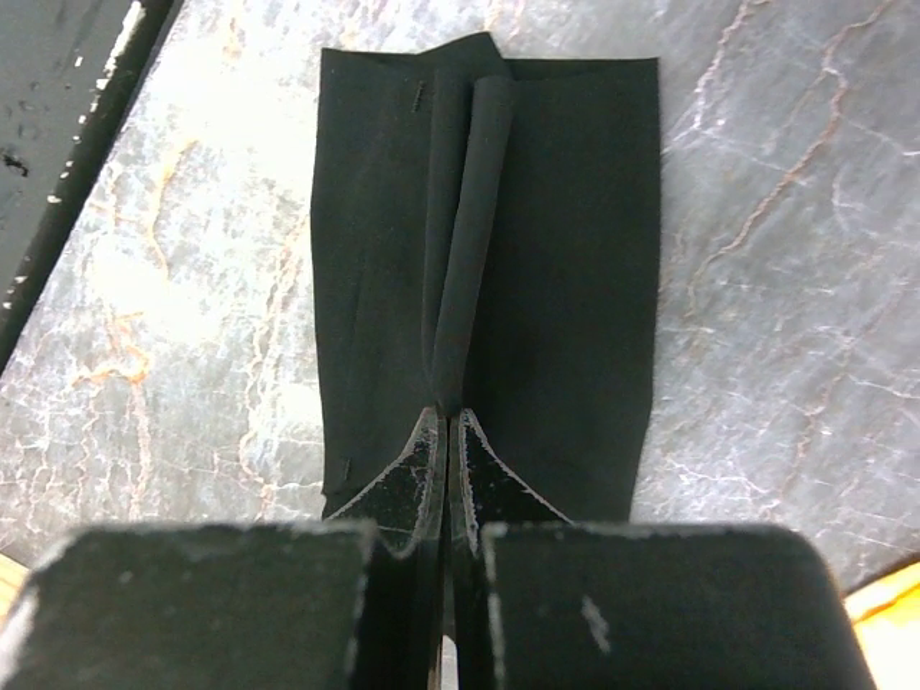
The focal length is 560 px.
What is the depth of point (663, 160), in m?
0.15
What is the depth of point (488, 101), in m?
0.15
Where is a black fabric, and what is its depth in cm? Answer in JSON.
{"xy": [486, 193], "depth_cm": 15.5}
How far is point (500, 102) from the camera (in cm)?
14.9
